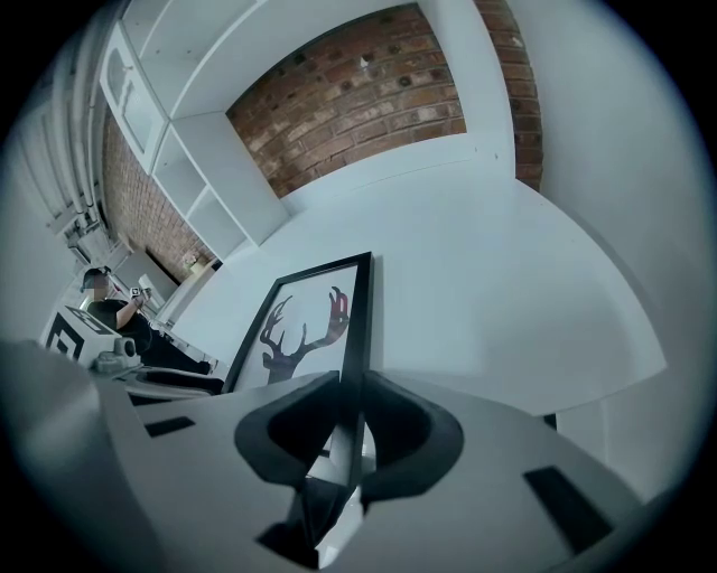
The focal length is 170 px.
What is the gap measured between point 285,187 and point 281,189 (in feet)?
0.075

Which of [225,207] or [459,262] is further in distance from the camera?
[225,207]

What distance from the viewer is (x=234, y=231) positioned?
0.670 m

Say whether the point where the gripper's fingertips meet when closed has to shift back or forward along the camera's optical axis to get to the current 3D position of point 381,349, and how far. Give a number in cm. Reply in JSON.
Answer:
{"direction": "forward", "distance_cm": 2.4}

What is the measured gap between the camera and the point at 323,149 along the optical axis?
1.672 feet

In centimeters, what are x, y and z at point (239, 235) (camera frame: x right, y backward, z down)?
(-54.8, -69.1, -25.6)

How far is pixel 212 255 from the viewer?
111.0cm

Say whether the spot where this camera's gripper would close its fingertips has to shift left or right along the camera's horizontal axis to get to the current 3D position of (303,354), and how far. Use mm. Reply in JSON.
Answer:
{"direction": "left", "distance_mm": 38}

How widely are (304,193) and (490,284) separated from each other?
2.142ft

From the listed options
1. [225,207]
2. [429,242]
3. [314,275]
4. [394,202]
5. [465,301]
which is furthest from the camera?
[225,207]

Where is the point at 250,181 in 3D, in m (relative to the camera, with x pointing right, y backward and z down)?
(-0.367, -0.479, -0.378)

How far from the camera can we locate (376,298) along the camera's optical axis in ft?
0.519

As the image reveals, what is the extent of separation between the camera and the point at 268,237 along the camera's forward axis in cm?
53.4

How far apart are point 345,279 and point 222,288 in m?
0.433

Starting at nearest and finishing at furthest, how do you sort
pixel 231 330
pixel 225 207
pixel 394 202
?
pixel 231 330 → pixel 394 202 → pixel 225 207

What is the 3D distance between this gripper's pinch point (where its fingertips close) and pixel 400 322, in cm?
6.1

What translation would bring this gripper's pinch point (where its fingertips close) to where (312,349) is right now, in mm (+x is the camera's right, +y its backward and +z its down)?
(-30, -32, -1)

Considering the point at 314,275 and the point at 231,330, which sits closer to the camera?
the point at 314,275

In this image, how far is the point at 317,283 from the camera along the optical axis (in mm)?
197

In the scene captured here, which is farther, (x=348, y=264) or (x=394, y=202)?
(x=394, y=202)

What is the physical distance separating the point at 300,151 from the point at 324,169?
0.381ft

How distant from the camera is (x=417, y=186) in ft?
1.075

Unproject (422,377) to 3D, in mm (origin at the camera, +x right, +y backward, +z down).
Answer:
(51, -114, 67)

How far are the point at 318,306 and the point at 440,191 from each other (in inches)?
11.72

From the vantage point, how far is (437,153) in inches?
14.98

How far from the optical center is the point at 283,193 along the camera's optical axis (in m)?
0.667

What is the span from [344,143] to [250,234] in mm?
450
